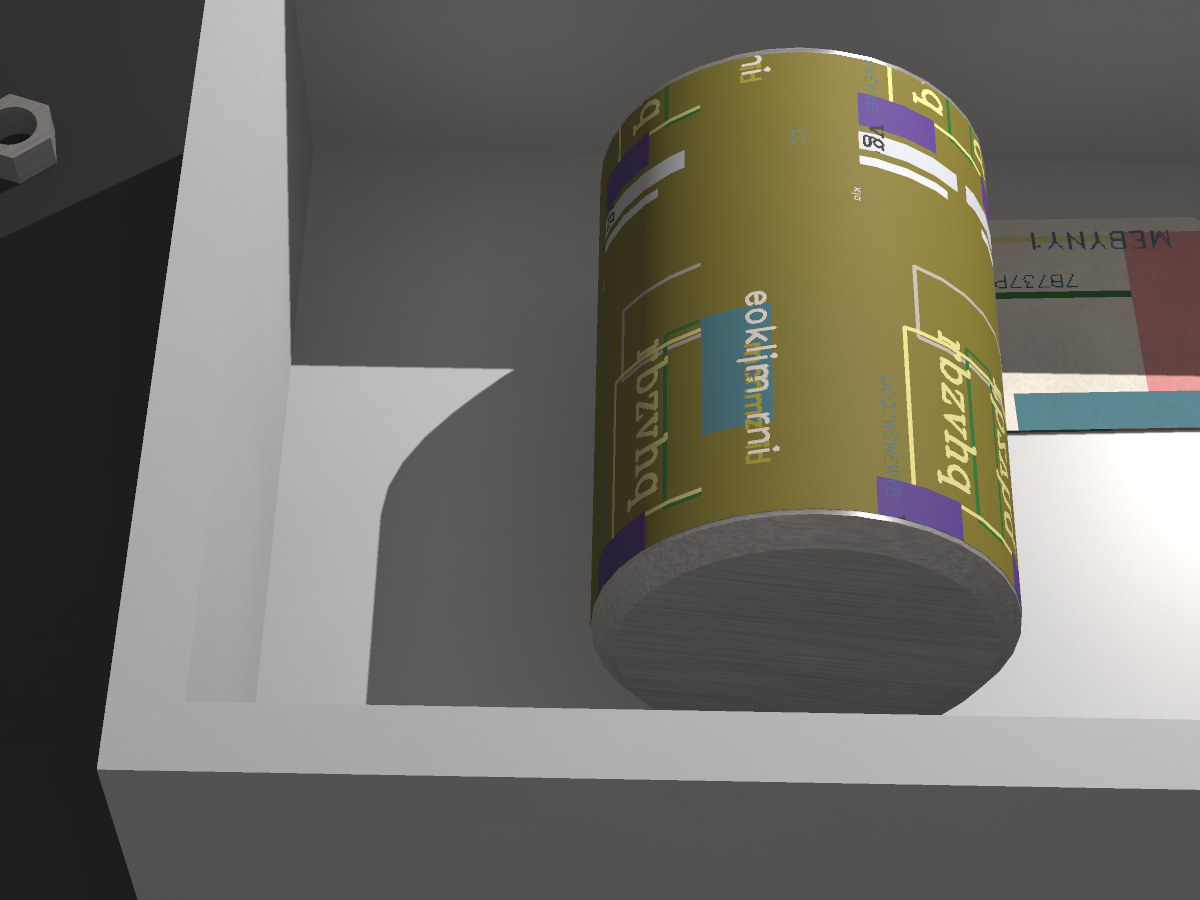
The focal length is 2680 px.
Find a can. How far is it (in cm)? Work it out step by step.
Location: (800, 396)
Edges: (596, 376), (1002, 384)
Apparent size = sqrt((1002 - 596)^2 + (384 - 376)^2) = 406 px
True size: about 7.2 cm
Depth = focal length * true size / apparent size = 2680 * 7.2 / 406 = 47.5 cm
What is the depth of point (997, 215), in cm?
56.3
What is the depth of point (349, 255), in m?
0.556
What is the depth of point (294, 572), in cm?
51.2
